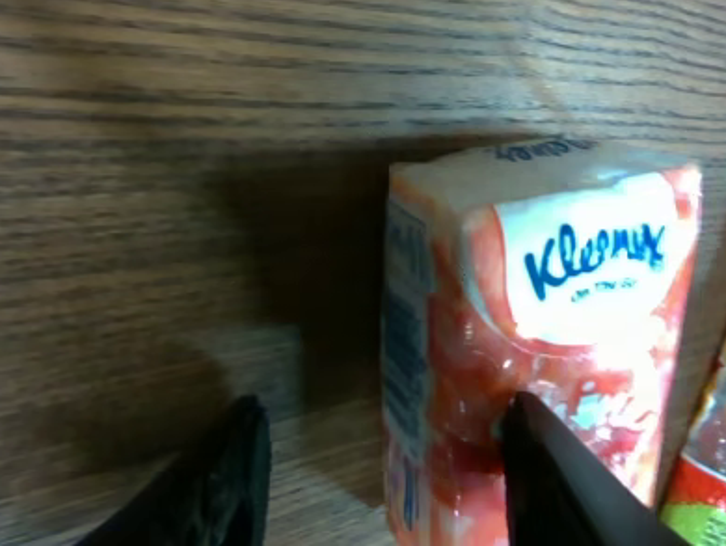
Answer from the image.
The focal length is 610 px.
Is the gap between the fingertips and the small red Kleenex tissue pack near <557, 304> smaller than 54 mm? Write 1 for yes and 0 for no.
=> 1
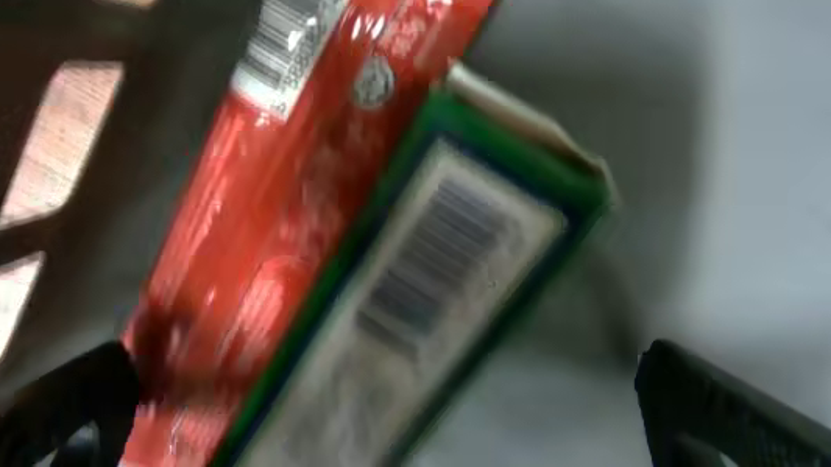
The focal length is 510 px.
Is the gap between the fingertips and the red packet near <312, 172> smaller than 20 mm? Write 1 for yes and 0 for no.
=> 0
